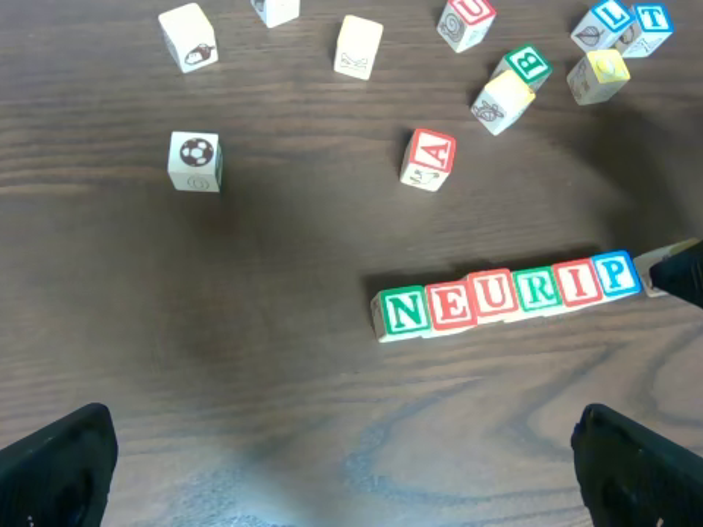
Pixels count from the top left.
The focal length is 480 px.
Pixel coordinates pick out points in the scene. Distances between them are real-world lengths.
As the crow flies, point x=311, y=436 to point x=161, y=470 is 0.090 meters.
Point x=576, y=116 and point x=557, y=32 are 0.086 meters apart.
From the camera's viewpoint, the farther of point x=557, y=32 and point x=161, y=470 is point x=557, y=32.
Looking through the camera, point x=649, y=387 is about 0.338 meters away.
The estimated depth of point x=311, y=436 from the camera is 0.296 meters.
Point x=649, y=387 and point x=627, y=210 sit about 0.136 meters from each other.
